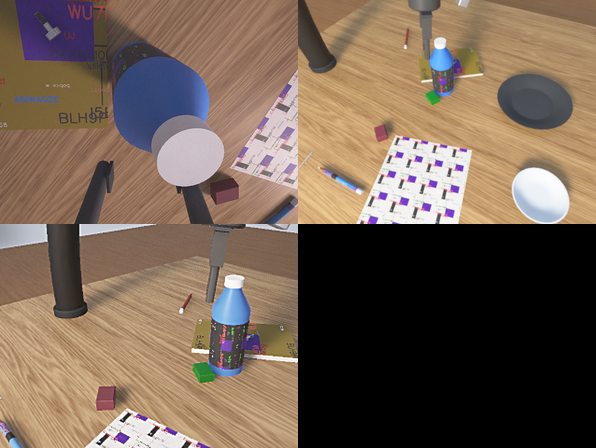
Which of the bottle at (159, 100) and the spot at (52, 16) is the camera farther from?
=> The spot at (52, 16)
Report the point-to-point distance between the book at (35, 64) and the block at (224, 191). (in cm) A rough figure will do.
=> 31cm
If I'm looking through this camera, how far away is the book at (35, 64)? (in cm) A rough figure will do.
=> 22cm
